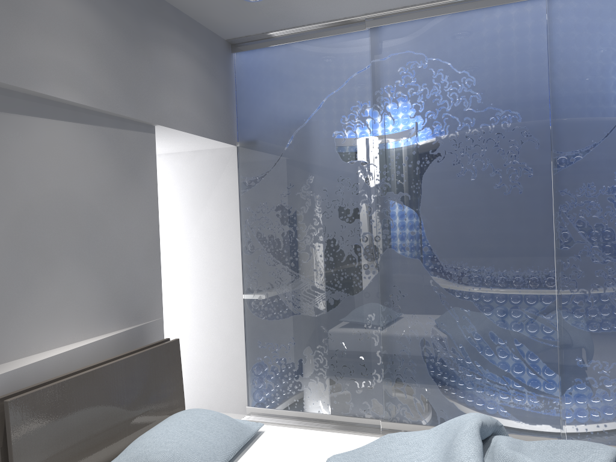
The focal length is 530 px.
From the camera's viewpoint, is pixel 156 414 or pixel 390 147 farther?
pixel 390 147

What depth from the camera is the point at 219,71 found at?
147 inches

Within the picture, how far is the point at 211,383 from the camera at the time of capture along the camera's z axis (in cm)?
408

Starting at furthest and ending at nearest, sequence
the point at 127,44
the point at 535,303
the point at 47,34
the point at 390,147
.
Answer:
the point at 390,147 → the point at 535,303 → the point at 127,44 → the point at 47,34

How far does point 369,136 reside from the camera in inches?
140

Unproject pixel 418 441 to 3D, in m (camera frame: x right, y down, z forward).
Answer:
(0.47, 0.89, 2.26)

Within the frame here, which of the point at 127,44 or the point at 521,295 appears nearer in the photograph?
the point at 127,44

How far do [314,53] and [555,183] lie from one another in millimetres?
1784

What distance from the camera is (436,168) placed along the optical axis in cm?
338

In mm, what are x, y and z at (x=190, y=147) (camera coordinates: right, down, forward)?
(-854, -613, 3896)

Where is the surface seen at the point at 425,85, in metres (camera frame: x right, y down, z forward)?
(0.74, -0.93, 3.39)

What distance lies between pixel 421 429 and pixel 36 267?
98.5 inches

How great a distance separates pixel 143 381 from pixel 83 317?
16.1 inches

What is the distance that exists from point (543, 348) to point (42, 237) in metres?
2.78

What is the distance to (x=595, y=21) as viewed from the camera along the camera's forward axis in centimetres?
302

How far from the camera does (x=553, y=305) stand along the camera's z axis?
3.16 metres

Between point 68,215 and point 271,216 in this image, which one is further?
point 271,216

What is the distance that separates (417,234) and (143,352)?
5.96 ft

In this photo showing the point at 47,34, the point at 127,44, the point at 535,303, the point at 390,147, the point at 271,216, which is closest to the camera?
the point at 47,34

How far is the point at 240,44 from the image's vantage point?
3882 millimetres

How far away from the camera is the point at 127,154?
2.83 m

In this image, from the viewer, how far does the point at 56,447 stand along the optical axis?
2052 mm

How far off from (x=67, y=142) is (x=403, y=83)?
206 cm
